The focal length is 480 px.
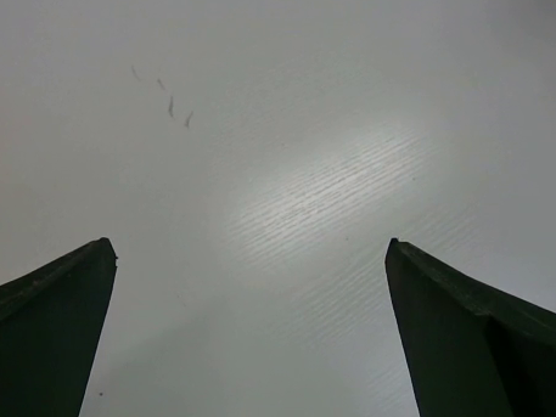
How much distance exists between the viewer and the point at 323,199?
39.2 centimetres

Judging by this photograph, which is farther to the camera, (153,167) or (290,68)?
(290,68)

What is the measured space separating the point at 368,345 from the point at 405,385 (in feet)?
0.145

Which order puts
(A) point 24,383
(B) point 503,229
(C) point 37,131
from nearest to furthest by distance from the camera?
(A) point 24,383 < (C) point 37,131 < (B) point 503,229

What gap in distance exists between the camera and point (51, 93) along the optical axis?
1.185ft

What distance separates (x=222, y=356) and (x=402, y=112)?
0.833 ft

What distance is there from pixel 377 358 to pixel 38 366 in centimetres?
32.0

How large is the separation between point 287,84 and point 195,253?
0.160 meters

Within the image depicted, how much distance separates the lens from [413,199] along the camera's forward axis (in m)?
0.408

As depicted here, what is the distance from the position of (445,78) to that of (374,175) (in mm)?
119

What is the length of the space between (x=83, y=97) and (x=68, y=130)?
1.13 inches

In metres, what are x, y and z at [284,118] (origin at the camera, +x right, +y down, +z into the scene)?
(0.005, -0.075, 0.396)

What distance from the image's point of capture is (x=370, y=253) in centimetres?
39.4

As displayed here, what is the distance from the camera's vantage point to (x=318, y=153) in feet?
1.302

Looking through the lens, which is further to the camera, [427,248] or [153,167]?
[427,248]

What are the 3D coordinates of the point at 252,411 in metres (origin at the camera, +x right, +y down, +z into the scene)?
(-0.019, 0.151, 0.358)

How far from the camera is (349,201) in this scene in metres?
0.397

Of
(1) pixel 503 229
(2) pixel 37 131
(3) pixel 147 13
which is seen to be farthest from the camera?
(1) pixel 503 229

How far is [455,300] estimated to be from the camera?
9.6 centimetres

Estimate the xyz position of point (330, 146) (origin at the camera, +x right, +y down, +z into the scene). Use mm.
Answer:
(44, -52, 400)

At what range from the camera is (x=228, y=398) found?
1.167ft

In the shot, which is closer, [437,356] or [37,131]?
[437,356]

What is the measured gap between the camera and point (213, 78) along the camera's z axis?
388 millimetres
